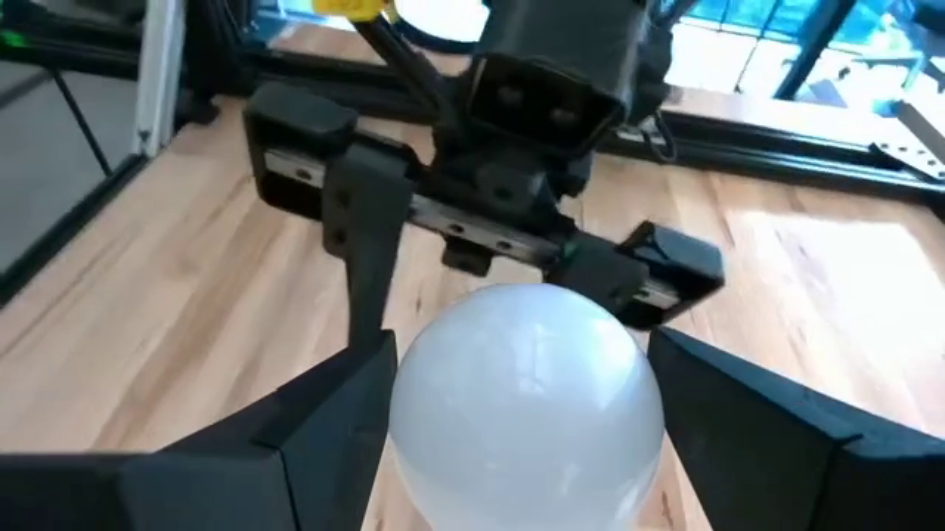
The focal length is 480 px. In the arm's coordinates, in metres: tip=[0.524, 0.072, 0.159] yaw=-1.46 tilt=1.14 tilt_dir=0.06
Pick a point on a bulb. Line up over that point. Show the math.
Bulb: at (526, 406)
Where the gripper would land: (527, 347)
Offset right in the picture: about -0.003 m
Offset up in the picture: about -0.021 m
Picture right, in the arm's axes = (cos(yaw), sin(yaw)) = (cos(-1.46), sin(-1.46)) = (0.111, -0.994)
Picture up, in the arm's axes = (-sin(yaw), cos(yaw)) = (0.994, 0.111)
Move = offset right * picture right + offset up * picture up = -0.003 * (0.111, -0.994) + (-0.021) * (0.994, 0.111) = (-0.021, 0.001) m
New position = tip + move = (0.524, 0.072) + (-0.021, 0.001) = (0.503, 0.073) m
Distance to move = sqrt((-0.021)^2 + 0.001^2) = 0.021 m
Lined up before the move (within 0.02 m)? 0.021 >= 0.02, so no
